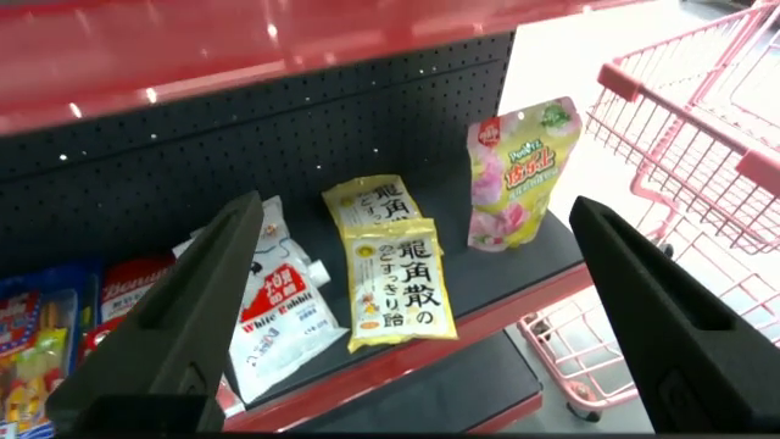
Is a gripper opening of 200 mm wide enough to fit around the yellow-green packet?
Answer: Yes.
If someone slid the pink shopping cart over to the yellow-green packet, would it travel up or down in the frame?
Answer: Down.
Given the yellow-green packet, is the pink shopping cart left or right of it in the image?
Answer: Right.
